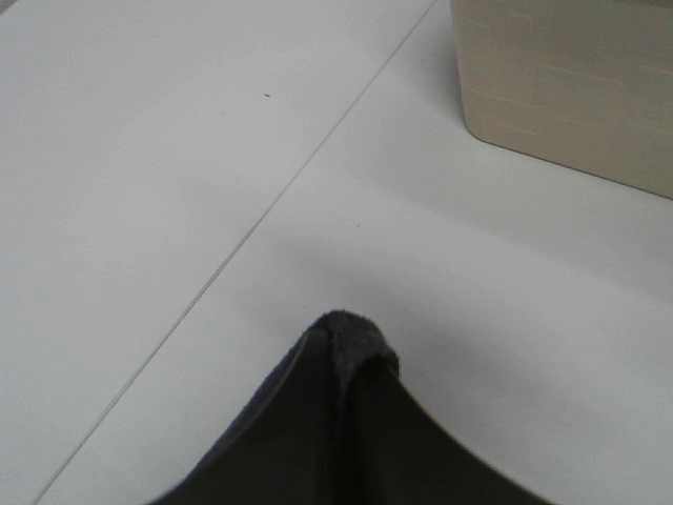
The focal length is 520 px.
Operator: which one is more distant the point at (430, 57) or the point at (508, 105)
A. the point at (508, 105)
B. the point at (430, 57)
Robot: B.
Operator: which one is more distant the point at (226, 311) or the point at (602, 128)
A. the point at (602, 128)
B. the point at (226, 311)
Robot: B.
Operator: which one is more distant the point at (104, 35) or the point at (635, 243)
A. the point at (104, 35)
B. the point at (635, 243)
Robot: A.
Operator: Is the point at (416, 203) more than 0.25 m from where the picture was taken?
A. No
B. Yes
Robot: B.
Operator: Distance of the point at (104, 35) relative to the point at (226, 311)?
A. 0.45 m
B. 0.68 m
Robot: A.
